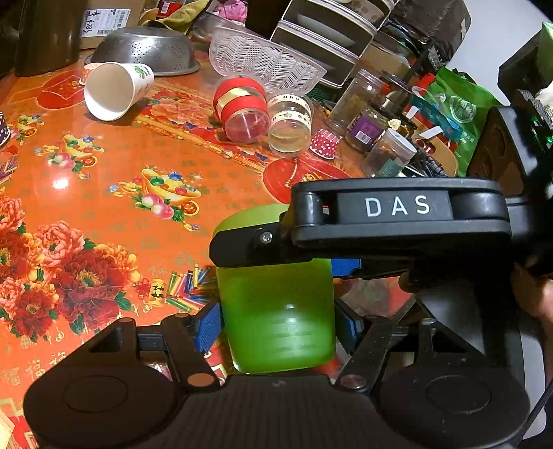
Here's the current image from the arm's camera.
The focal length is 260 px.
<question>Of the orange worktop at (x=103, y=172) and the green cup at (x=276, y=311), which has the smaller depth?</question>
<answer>green cup</answer>
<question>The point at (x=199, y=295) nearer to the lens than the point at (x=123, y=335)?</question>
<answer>no</answer>
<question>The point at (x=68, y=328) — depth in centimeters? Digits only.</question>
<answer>11</answer>
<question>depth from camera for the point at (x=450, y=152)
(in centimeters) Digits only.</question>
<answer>72</answer>
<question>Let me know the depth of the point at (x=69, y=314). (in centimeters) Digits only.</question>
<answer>11</answer>
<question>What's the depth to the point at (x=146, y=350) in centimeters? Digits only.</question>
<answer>8</answer>
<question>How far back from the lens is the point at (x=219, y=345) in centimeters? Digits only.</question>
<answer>15</answer>
